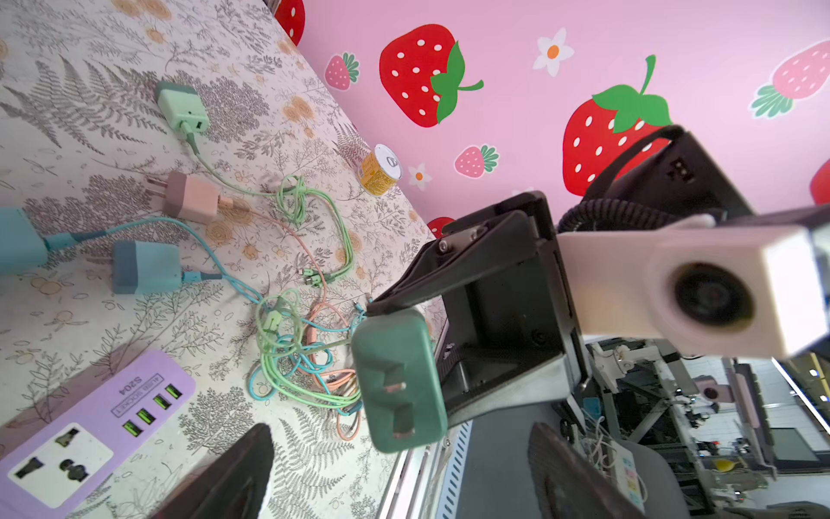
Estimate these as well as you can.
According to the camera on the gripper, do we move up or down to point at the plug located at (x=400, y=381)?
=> up
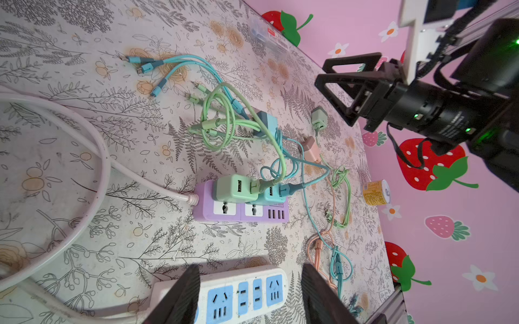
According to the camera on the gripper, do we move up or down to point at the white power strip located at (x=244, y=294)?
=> down
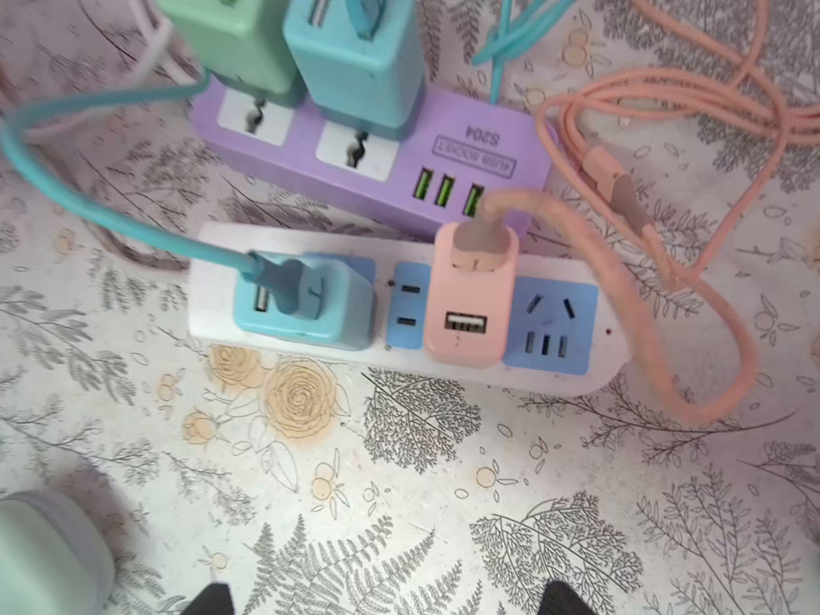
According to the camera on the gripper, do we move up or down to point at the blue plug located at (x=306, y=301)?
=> up
